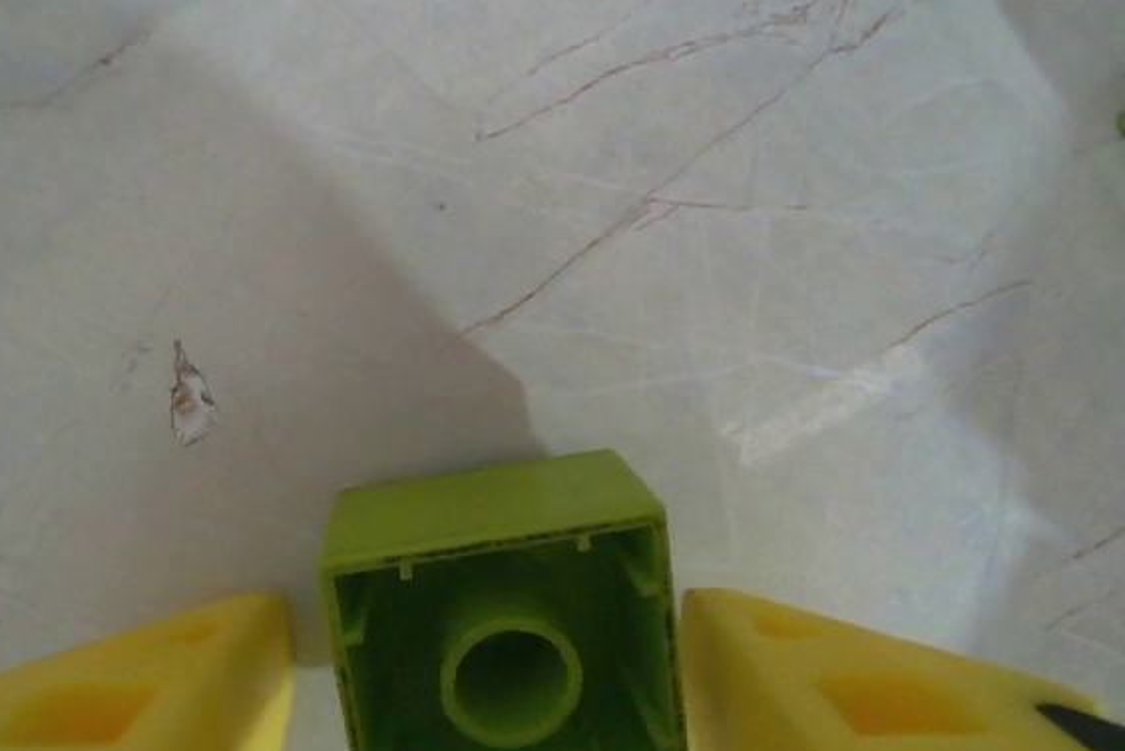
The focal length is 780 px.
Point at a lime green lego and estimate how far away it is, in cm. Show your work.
Location: (498, 600)
Endpoints: (336, 661), (671, 627)
Apparent size = √((671 - 336)² + (661 - 627)²) = 337 px
Actual size ≈ 3.2 cm
Depth = focal length × actual size / apparent size = 780 × 3.2 / 337 = 7.4 cm
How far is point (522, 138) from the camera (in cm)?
8.7
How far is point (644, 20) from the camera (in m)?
0.086
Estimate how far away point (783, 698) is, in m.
0.064
